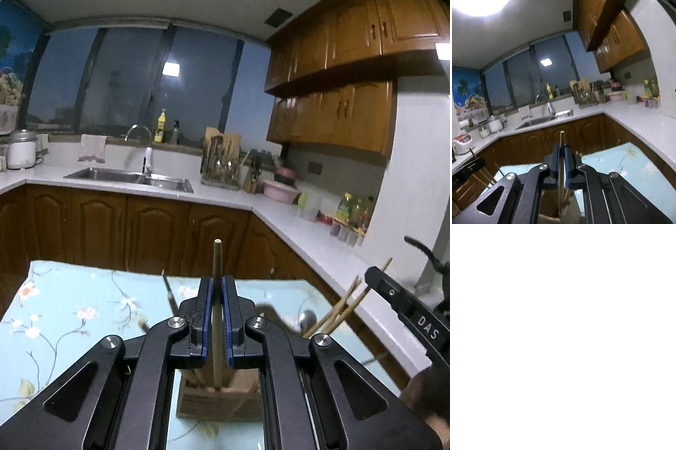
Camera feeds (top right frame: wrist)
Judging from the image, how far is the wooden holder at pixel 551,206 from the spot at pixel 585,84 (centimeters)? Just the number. 149.6
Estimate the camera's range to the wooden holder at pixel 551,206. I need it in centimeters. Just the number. 17.3
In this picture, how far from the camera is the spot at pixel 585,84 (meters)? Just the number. 1.489
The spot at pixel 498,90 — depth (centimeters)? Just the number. 193.5
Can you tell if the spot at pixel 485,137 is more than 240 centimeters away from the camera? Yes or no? no
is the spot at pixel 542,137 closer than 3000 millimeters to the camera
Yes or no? yes
